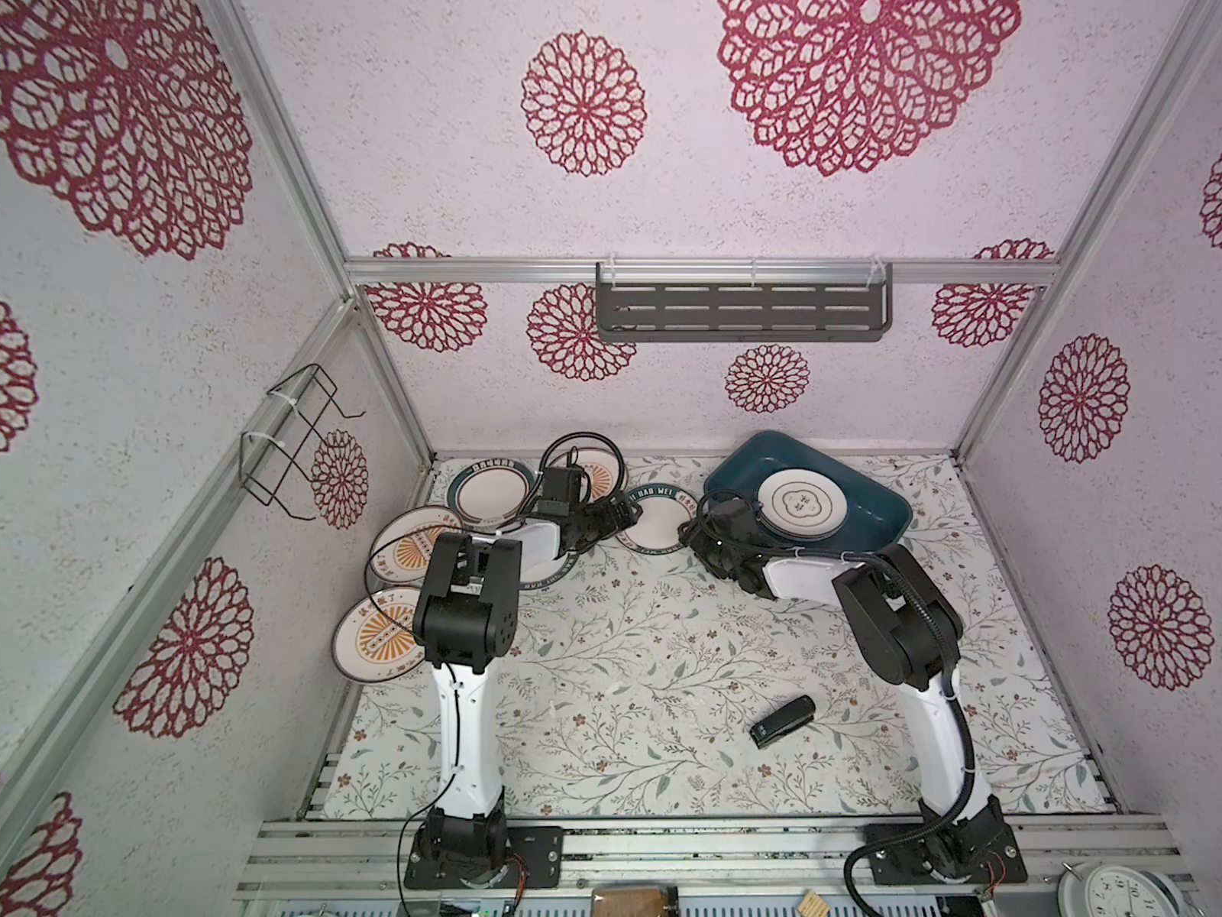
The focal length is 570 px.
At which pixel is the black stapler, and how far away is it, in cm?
(805, 706), 84.9 cm
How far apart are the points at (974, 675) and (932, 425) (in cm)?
56.7
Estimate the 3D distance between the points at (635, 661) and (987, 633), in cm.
60.3
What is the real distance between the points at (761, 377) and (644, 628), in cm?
55.4
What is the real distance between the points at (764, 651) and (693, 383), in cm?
54.9
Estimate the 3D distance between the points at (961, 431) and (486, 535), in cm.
106.8
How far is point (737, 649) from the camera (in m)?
0.953
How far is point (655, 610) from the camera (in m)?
1.001
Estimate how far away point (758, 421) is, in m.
1.244
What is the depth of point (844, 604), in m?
0.622
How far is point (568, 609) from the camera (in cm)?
100.3
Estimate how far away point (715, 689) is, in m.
0.908
